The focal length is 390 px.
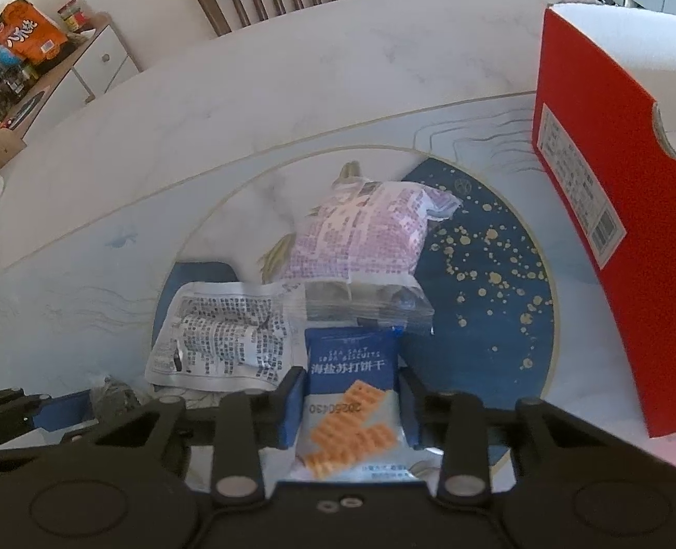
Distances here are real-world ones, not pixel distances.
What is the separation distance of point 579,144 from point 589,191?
0.085 ft

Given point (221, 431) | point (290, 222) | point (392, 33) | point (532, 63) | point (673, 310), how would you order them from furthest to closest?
point (392, 33) > point (532, 63) > point (290, 222) > point (673, 310) > point (221, 431)

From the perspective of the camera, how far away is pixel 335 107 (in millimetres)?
302

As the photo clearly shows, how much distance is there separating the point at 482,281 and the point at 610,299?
0.245 ft

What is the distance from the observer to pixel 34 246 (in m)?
0.339

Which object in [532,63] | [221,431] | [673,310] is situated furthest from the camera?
[532,63]

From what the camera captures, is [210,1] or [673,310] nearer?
[673,310]

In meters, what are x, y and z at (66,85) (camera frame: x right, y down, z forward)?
(-0.628, -0.438, 0.650)

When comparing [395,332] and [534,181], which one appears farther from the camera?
[534,181]

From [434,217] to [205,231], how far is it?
0.530 feet

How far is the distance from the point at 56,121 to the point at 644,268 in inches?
37.33

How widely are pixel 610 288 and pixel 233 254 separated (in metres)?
0.228

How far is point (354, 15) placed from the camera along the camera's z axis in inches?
15.44

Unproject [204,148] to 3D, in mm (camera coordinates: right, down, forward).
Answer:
(-119, -112, 320)

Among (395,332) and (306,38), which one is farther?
(306,38)

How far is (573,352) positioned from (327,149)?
213 mm

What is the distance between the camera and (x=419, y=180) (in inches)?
9.55

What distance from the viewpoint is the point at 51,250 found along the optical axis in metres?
0.322

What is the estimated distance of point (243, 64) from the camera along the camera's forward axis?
38.8 cm

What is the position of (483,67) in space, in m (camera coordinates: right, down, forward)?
(0.126, -0.184, 0.291)

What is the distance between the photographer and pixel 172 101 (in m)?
0.388

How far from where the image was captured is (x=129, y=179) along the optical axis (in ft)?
1.093

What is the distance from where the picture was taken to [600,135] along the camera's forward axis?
145 millimetres
